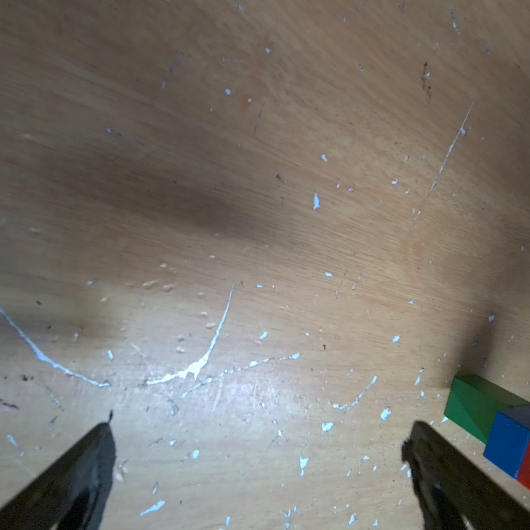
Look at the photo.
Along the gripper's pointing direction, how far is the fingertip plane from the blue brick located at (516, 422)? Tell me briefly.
The blue brick located at (516, 422): 6.2 cm.
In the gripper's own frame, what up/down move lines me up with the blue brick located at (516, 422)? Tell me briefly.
It's 7.6 cm down in the gripper's frame.
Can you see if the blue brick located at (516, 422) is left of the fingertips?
no
